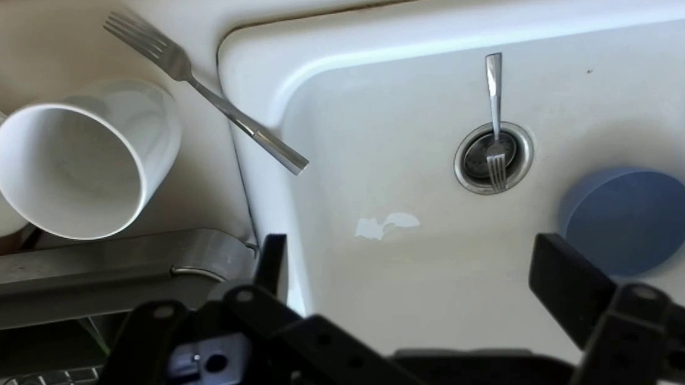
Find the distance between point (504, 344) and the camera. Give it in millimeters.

818 millimeters

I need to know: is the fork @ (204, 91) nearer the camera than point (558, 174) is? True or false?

true

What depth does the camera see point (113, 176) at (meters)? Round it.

0.38 meters

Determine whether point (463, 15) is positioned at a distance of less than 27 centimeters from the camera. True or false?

false

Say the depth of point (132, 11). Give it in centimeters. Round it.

38 centimeters

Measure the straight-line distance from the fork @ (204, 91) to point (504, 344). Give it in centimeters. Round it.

69 centimeters

